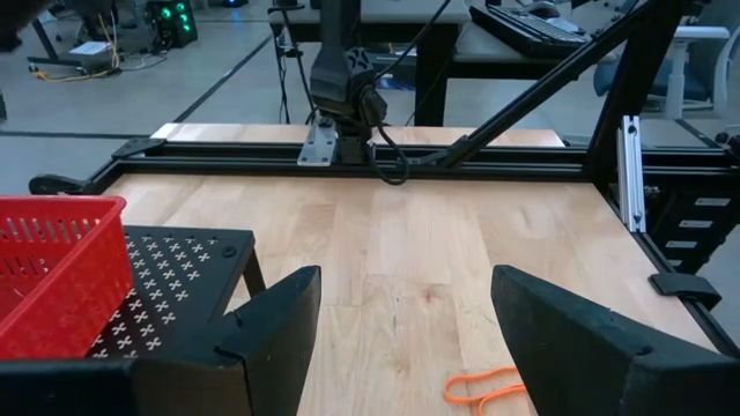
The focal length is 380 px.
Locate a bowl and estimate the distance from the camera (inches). I can't see the bowl here.
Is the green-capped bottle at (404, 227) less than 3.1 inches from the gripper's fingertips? This photo doesn't show any green-capped bottle.
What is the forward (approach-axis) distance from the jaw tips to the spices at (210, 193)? The camera can't see the spices from here.
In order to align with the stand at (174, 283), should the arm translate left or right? Left
